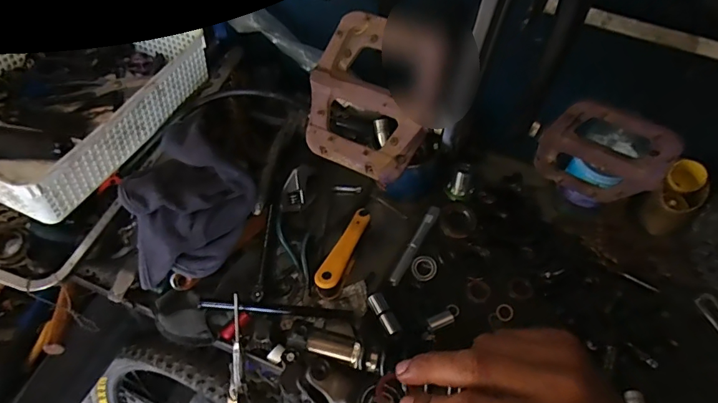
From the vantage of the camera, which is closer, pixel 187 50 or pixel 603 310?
pixel 603 310

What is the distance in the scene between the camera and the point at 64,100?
64.0 centimetres

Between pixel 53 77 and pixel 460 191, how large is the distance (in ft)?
1.963

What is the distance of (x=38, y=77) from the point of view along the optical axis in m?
0.653

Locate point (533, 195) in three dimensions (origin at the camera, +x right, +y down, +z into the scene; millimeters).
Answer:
(250, -8, 656)

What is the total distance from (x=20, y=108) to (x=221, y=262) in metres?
0.331

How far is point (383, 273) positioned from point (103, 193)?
381 millimetres

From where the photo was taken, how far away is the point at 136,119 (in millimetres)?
581

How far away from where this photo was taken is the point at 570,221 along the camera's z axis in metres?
0.642

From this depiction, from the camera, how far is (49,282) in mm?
506

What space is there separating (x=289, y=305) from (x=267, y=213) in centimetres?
12.5

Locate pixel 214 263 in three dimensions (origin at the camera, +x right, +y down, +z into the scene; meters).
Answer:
(-0.172, 0.074, 0.552)

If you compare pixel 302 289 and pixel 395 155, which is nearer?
pixel 395 155

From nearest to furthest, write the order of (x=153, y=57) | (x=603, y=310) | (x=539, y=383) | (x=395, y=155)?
(x=539, y=383) → (x=395, y=155) → (x=603, y=310) → (x=153, y=57)

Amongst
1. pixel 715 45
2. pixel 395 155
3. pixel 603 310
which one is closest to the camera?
pixel 395 155

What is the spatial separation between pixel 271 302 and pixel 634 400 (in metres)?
0.428

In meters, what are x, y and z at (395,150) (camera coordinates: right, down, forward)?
(0.026, -0.036, 0.325)

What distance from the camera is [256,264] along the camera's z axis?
0.583 metres

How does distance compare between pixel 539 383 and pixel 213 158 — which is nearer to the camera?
pixel 539 383

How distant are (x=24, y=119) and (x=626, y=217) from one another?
811 millimetres

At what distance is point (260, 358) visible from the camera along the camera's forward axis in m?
0.535

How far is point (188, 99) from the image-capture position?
648 mm

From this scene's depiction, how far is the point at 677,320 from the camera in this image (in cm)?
55.3
